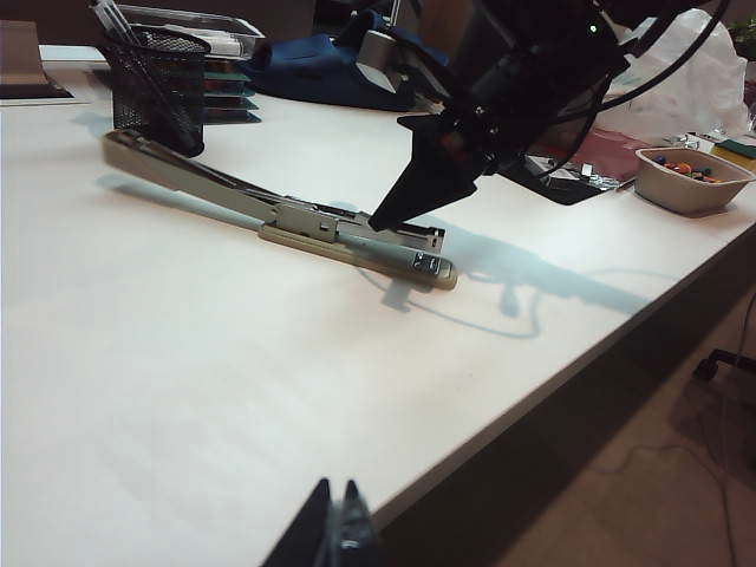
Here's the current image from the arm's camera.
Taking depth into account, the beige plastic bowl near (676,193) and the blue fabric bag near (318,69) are 0.50 meters apart.
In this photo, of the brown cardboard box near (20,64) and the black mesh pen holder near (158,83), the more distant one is the brown cardboard box.
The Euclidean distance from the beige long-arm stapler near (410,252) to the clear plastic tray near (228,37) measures 0.41 meters.
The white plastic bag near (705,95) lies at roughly 0.92 meters from the camera.
